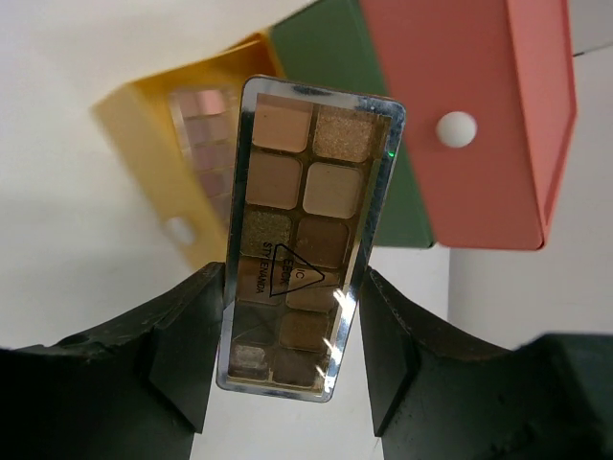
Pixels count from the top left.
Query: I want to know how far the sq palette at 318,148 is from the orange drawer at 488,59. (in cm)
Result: About 13.4 centimeters, straight-line.
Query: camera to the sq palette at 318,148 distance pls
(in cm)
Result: Its depth is about 11.9 centimeters.
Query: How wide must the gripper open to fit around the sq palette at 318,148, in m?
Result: Looks like 0.051 meters.
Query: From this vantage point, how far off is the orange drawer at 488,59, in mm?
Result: The depth is 194 millimeters.
